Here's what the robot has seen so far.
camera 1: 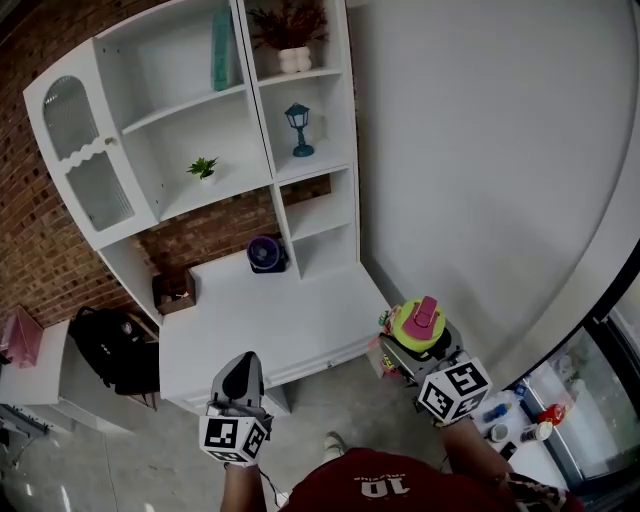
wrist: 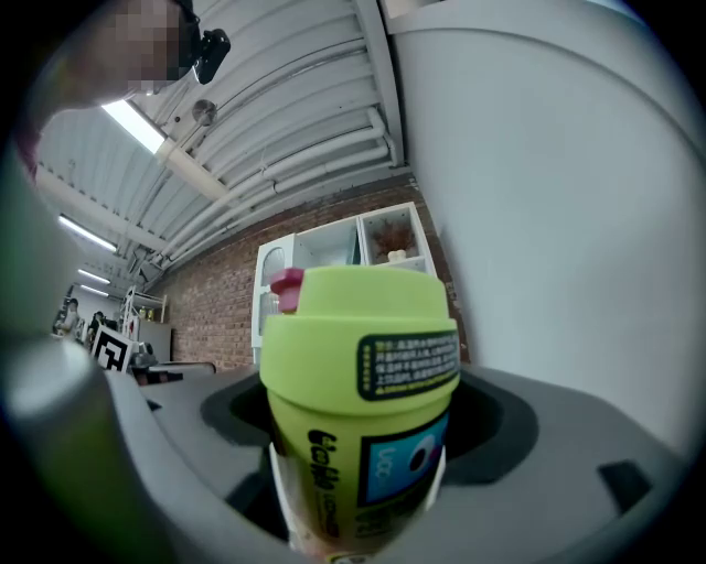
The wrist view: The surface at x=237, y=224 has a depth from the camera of 61.7 inches.
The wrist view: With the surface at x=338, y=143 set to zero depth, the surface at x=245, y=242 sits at 25.1 inches.
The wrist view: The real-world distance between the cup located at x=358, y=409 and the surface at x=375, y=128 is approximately 56.2 inches.
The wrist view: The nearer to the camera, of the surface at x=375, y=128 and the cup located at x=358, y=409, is the cup located at x=358, y=409.
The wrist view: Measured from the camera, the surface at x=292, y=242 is 37.2 inches away.
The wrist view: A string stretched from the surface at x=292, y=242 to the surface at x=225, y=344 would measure 49.3 inches.
